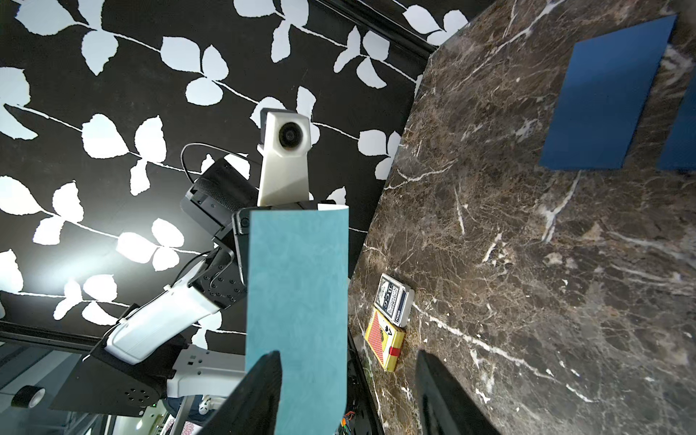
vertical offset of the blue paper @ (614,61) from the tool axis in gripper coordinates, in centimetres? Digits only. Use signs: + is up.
11.2
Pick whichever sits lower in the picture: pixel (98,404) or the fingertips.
pixel (98,404)
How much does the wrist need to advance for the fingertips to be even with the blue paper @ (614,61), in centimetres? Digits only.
19.7
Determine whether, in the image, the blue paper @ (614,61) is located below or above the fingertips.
above
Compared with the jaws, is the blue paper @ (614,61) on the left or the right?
right
